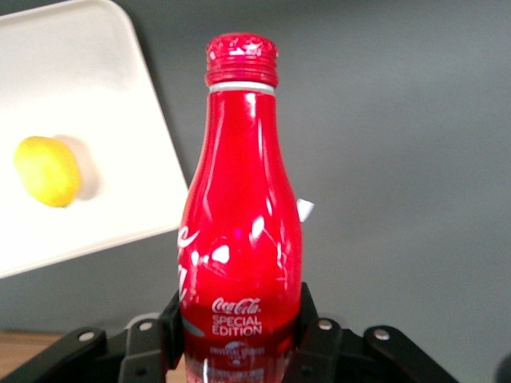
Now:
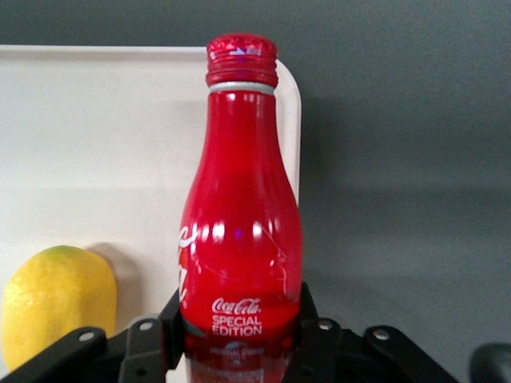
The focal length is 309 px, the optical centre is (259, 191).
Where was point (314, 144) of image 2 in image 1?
[152, 44]
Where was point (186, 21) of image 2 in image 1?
out of view
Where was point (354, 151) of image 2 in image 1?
[176, 42]
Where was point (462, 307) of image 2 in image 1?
hidden
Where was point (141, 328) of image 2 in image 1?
on the gripper
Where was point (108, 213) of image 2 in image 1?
[51, 117]
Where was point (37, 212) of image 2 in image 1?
[8, 128]
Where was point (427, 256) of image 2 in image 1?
hidden
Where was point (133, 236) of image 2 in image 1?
[71, 126]
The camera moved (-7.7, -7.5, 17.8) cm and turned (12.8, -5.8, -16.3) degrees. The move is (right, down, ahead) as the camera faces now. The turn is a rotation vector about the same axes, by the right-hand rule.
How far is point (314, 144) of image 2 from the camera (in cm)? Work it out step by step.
Match in image 1: (152, 44)
Lens distortion: small
Without the rotation = (152, 44) rotated by (-12.8, 5.8, 16.3) degrees = (224, 106)
Parallax in x = 224 − 314 = -90 px
Pixels from centre = 224 − 259 = -35 px
Depth = (focal length × move right − pixels from centre × move ahead) / parallax = (309 × (-7.7) − (-35) × 17.8) / (-90) = (-2379.3 − (-623)) / (-90) = -1756.3 / (-90) = 19.5 cm
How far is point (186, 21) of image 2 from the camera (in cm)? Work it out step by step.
Match in image 1: out of view, so can't triangulate
Depth ≈ 19.2 cm
